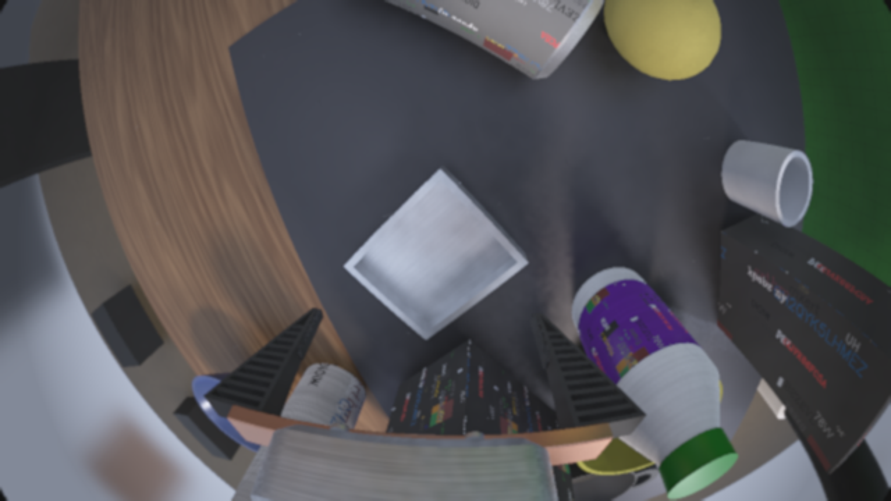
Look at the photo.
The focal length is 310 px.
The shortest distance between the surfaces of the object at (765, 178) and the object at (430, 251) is 140 mm.
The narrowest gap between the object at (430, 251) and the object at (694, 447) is 43 mm.
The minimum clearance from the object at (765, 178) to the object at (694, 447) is 83 mm.
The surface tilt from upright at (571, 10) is 85 deg.
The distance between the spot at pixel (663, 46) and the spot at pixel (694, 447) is 148 mm.
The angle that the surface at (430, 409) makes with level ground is 90 deg.
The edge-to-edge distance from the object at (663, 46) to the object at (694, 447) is 107 mm.
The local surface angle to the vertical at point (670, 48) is 40 deg.
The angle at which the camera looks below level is 67 deg.
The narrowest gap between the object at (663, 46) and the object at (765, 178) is 63 mm.
